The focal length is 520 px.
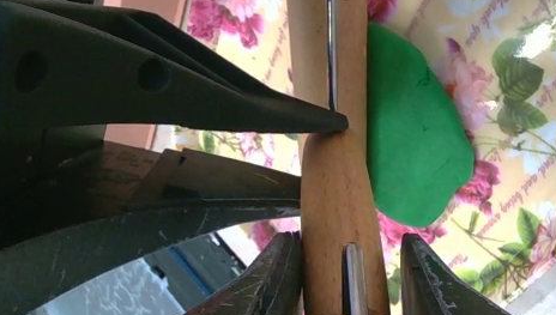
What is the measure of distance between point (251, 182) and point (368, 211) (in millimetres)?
47

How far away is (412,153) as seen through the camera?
0.218m

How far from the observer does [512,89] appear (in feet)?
0.594

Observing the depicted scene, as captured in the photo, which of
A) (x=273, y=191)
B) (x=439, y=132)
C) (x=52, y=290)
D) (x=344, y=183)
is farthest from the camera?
(x=439, y=132)

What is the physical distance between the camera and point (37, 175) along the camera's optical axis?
147 millimetres

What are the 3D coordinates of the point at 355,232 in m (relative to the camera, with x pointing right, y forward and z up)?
(0.021, 0.137, -0.020)

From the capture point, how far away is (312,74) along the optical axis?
0.193 metres

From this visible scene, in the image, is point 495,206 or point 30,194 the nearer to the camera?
point 30,194

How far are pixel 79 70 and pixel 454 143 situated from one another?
14.3cm

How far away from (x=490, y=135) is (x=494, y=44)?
0.119 feet

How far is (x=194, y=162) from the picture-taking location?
184 mm

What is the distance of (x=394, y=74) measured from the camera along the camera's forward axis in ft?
0.687

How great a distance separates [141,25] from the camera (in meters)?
0.162

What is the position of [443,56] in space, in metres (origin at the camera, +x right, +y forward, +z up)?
(0.065, 0.197, 0.040)

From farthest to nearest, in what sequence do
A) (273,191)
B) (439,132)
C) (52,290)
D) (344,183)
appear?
(439,132) → (273,191) → (344,183) → (52,290)

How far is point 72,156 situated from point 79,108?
60mm

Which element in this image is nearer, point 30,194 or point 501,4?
point 30,194

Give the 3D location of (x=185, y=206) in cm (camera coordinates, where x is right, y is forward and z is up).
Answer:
(-2.5, 15.2, -1.4)

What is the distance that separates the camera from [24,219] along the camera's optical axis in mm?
126

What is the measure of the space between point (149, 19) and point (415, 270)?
0.117m

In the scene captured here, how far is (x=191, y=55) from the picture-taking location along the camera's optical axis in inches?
7.05

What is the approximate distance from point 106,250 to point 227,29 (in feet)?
0.589

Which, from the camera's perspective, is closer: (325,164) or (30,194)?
(30,194)
